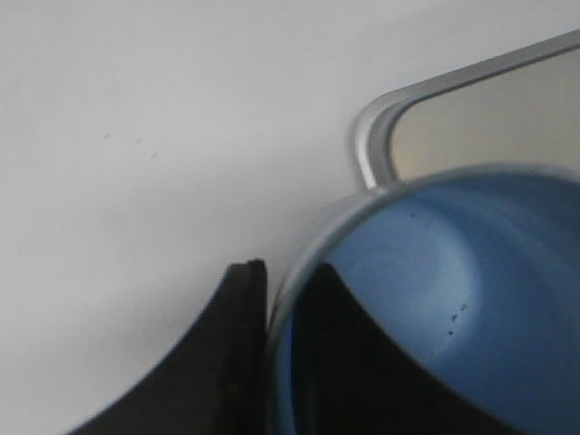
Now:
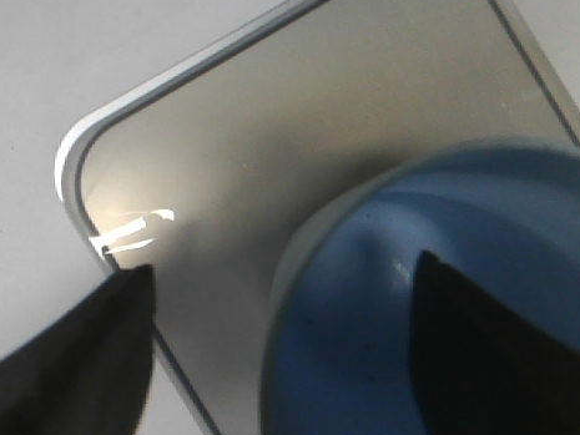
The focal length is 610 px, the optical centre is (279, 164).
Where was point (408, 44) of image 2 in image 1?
out of view
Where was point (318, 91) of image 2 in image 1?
[562, 108]
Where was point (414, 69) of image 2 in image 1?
out of view
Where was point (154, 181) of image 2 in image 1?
[441, 146]
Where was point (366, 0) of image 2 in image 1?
out of view
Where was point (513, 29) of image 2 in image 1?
out of view
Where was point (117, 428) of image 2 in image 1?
on the gripper
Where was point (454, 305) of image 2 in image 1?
on the gripper
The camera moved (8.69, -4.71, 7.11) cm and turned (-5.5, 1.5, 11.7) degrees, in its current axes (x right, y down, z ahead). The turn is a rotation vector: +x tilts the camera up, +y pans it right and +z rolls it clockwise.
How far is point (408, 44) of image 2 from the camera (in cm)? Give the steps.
Match in image 1: out of view, so can't triangulate
Depth by eye ~ 17.8 cm
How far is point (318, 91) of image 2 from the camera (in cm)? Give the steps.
Match in image 1: (562, 108)
Lens distortion: small
Without the rotation = (562, 108) rotated by (5.5, -1.5, -11.7) degrees = (525, -6)
Parallax in x = 525 - 318 = 207 px
Pixels from centre = 525 - 279 = 246 px
Depth = (focal length * move right - pixels from centre * move ahead) / parallax = (610 * 8.69 - 246 * 7.11) / 207 = (5300.9 - 1749.06) / 207 = 3551.84 / 207 = 17.2 cm
